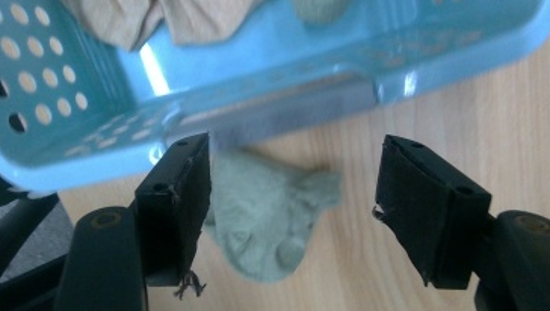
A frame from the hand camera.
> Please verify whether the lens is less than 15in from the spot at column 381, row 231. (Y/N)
Y
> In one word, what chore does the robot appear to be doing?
Laundry
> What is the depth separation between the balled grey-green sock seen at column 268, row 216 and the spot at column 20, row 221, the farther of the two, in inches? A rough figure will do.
Roughly 7in
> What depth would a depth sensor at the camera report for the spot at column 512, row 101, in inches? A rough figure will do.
Roughly 8in
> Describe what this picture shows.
A black two-jawed gripper reaches over a light wood surface where a crumpled grey-green piece of fabric lies. Next to it is a blue plastic basket with round holes in its side and some soft fabric items inside. A patch of dark grey can be seen past the edge of the wood on the left.
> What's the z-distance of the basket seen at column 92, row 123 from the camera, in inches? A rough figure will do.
Roughly 7in
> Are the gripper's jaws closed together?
No, they are spread apart.
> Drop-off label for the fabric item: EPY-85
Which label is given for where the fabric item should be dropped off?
The drop-off label is EPY-85.
